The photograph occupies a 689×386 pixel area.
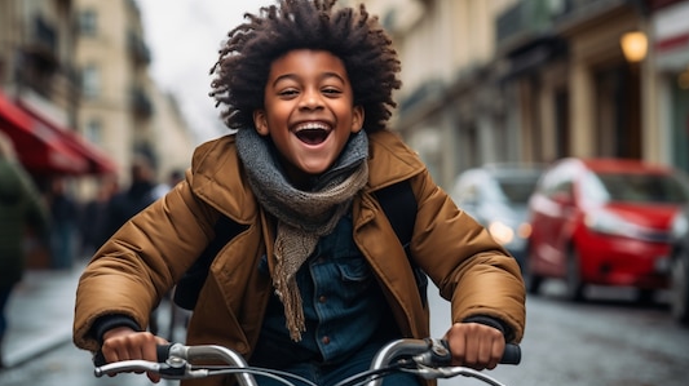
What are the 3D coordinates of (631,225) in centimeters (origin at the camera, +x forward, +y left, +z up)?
(1566, -317, -36)

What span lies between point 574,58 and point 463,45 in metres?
13.7

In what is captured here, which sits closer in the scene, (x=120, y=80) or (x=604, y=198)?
(x=604, y=198)

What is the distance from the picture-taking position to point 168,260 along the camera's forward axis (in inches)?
130

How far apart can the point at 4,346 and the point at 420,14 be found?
136 ft

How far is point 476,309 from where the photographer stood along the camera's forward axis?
10.0 feet

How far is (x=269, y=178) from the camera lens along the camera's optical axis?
3318 mm

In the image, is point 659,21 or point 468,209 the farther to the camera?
point 659,21

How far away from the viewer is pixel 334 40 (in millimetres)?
3513

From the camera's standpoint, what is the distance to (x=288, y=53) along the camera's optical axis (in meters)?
3.52

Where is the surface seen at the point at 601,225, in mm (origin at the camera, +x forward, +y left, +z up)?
(15885, -2879, -362)

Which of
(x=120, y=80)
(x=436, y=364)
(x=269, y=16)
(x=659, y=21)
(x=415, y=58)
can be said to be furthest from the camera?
(x=120, y=80)

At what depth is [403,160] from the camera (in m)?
3.49

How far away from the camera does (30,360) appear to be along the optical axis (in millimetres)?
11488

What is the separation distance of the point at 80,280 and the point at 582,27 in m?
27.4

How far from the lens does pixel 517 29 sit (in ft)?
115

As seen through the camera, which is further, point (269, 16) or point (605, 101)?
point (605, 101)

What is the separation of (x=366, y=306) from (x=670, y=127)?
891 inches

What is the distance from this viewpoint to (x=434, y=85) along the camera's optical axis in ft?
163

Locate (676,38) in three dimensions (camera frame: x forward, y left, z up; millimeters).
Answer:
(24543, -5734, 2677)

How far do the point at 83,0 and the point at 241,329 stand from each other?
74803 mm

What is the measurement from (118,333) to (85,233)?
1397 inches

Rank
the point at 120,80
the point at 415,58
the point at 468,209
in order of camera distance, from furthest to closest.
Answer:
the point at 120,80 → the point at 415,58 → the point at 468,209
